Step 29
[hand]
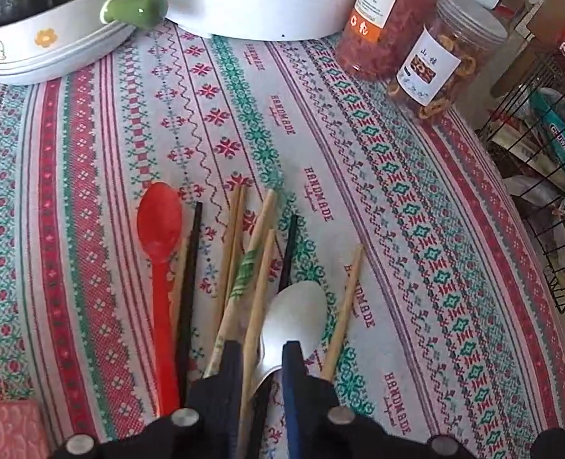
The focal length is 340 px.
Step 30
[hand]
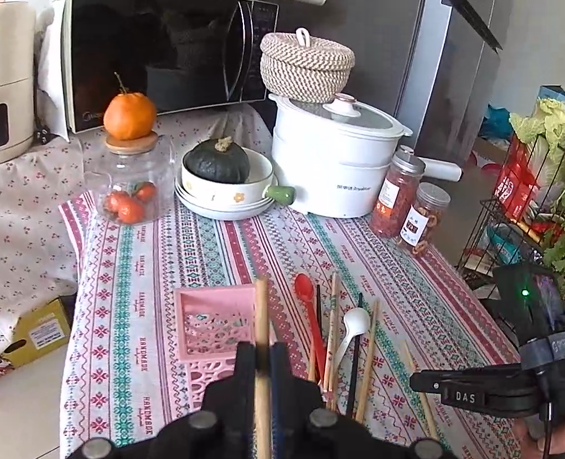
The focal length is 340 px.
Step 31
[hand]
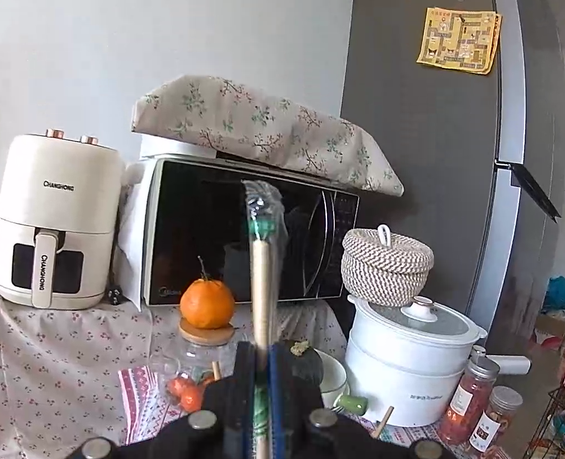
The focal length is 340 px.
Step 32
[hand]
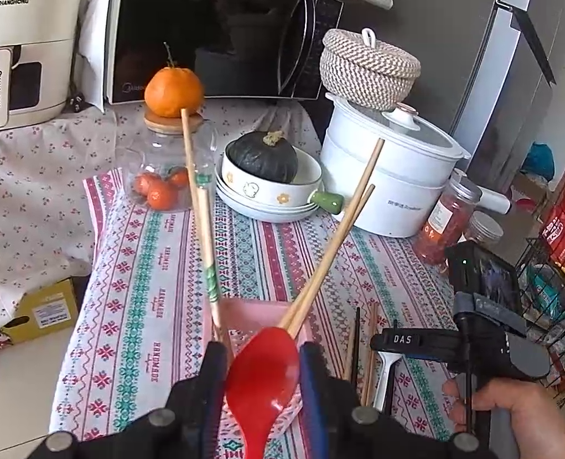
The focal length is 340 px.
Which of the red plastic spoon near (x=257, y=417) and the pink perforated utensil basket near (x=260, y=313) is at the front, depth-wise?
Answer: The red plastic spoon
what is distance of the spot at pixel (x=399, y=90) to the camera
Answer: 0.489 metres
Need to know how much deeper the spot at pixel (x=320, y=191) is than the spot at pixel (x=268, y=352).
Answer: 0.366 metres
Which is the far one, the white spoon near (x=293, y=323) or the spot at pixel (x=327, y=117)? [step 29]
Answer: The spot at pixel (x=327, y=117)
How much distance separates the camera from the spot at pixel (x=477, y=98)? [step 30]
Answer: 1.032 metres
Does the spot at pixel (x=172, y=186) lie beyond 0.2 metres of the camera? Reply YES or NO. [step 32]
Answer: YES
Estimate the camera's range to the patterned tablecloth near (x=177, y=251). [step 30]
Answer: 0.458 metres
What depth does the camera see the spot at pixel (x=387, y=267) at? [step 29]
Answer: 0.209 metres
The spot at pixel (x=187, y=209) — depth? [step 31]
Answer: 0.527 metres
